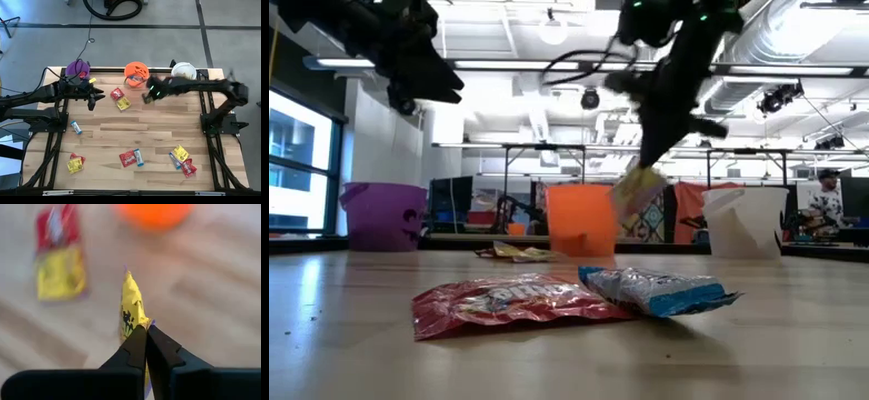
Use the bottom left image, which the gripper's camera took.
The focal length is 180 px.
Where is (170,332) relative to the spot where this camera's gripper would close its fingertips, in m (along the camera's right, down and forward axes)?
(0.043, 0.022, 0.126)

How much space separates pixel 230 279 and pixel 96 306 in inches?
7.30

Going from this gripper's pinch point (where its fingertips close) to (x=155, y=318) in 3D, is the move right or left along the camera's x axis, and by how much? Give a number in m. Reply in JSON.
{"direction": "right", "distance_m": 0.024}

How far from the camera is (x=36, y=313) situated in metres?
0.279

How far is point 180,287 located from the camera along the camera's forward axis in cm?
23.7

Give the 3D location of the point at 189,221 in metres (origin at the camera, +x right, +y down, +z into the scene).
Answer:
(0.081, -0.111, 0.240)

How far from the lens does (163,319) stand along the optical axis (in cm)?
23.8

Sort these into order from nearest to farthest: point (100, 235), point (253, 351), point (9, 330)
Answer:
point (253, 351), point (100, 235), point (9, 330)

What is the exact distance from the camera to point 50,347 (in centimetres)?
26.9

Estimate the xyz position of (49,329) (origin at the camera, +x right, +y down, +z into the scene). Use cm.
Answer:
(-12.5, 4.2, 27.2)

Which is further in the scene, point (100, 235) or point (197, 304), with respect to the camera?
point (100, 235)

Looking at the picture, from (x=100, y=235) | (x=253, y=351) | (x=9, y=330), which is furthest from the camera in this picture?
(x=9, y=330)

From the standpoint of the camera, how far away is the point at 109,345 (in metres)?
0.251

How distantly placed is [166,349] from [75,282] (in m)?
0.213

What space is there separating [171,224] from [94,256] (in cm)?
11.8

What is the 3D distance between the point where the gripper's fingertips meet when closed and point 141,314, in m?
0.012

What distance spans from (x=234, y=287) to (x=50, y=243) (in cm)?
26.8

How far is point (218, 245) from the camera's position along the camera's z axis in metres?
0.230

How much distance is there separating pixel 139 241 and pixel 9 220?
234mm

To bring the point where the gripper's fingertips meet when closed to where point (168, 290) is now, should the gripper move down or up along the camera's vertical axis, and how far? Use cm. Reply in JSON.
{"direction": "up", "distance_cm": 3.4}

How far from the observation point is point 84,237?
0.270 metres

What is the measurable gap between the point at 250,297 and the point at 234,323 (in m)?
0.039

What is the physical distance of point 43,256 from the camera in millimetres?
276

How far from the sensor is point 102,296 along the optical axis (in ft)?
0.847

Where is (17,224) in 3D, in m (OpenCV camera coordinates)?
(-0.194, -0.132, 0.298)

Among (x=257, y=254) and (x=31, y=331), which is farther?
(x=31, y=331)

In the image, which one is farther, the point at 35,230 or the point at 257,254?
the point at 35,230
